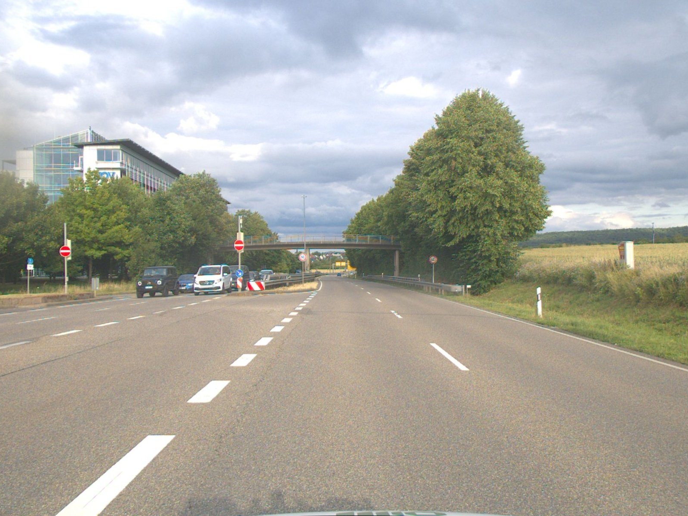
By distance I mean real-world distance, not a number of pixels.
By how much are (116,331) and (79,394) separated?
953 cm

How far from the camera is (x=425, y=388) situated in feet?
29.8

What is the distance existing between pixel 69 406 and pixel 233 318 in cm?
1402

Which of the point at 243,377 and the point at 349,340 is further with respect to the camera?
the point at 349,340

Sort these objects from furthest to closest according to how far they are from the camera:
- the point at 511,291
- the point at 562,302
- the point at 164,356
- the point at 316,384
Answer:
1. the point at 511,291
2. the point at 562,302
3. the point at 164,356
4. the point at 316,384

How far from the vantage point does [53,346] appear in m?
14.3

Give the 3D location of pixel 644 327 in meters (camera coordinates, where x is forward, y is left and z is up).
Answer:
(19.38, -8.44, -1.87)

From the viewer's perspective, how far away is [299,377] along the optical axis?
32.9 feet

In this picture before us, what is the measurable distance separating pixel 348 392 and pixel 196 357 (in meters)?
4.37

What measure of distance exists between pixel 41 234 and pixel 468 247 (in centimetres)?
3418

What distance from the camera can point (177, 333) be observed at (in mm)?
17059

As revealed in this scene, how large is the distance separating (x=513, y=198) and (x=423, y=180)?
6043mm

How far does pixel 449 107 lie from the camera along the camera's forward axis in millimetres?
48816

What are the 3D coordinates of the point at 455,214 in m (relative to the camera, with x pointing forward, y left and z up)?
(45.38, -7.30, 2.70)

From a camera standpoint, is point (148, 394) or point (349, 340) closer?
point (148, 394)

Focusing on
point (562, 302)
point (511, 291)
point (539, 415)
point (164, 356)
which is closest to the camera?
point (539, 415)

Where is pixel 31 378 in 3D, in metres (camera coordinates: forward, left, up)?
(9.99, 4.46, -1.64)

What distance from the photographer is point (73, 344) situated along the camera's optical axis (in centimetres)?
1471

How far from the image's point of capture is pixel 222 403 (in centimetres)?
804

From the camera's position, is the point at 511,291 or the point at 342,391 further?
the point at 511,291

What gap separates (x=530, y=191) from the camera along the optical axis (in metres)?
45.9

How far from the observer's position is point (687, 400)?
8.40 m

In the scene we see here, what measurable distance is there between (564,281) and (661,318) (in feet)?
41.1
